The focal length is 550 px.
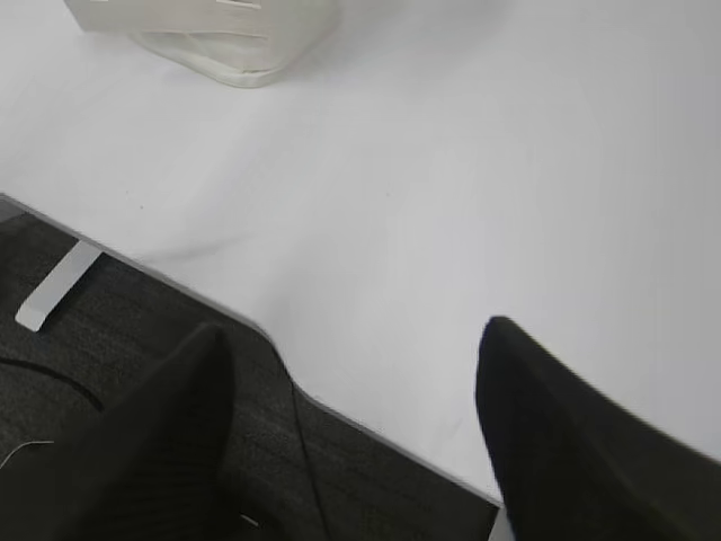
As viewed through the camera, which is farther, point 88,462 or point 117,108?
point 117,108

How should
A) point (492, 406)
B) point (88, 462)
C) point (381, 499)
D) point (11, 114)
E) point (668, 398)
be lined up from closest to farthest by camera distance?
point (88, 462) < point (492, 406) < point (668, 398) < point (11, 114) < point (381, 499)

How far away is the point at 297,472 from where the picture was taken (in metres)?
0.936

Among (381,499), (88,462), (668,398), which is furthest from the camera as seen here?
(381,499)

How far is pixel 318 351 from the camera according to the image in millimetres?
318

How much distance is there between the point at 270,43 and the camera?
39.1 centimetres

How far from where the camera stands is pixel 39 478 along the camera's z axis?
0.067 m

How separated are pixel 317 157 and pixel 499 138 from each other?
0.130m

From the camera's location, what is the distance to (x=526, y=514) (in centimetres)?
9.5

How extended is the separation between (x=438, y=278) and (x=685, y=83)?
9.83 inches

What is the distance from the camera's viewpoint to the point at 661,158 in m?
0.380

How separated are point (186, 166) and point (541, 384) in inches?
13.54

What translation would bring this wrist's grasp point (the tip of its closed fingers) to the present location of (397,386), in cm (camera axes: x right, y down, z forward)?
(2.0, 5.0, 18.6)

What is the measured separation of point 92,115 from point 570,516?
0.429 metres

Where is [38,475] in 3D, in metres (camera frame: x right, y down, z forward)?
(-0.040, 0.028, 0.068)

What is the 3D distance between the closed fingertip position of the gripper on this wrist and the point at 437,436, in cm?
19.1

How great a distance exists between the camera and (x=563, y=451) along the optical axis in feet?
0.255

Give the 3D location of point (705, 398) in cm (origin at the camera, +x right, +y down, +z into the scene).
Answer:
(18.5, 8.0, 30.0)

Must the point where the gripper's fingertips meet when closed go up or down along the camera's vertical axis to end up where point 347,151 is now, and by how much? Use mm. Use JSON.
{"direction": "up", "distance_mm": 95}

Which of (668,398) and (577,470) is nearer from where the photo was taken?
(577,470)

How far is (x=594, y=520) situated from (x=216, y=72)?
16.05 inches

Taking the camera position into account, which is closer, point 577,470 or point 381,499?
point 577,470

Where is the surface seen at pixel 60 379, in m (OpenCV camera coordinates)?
(-0.553, 0.236, 1.019)

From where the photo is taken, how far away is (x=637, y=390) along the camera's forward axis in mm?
303

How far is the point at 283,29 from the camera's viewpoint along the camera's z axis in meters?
0.394

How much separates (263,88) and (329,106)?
5.5 cm

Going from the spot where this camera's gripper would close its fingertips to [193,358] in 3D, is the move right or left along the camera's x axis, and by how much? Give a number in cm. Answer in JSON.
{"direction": "left", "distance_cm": 2.9}
